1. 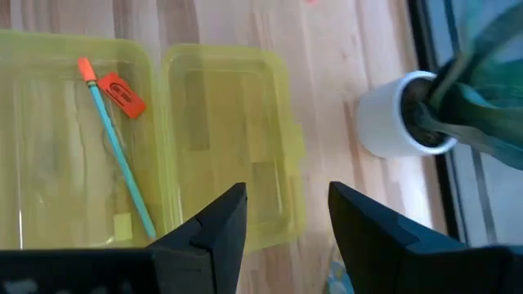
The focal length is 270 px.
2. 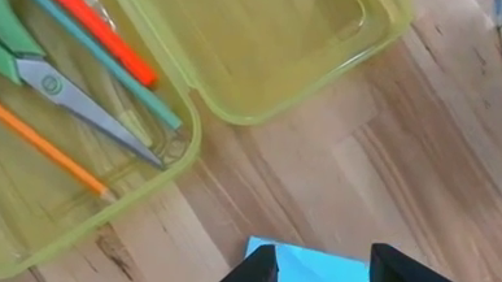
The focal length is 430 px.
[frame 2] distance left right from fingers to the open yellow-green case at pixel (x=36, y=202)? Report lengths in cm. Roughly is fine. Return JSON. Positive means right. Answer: {"right_cm": -16}
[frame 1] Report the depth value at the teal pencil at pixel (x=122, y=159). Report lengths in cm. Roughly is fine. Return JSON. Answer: {"result_cm": 26}
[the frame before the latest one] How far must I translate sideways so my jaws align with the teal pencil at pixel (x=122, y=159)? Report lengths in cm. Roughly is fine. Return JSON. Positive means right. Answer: {"right_cm": -15}
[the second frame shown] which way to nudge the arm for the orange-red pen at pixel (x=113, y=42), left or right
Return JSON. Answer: {"result": "left"}
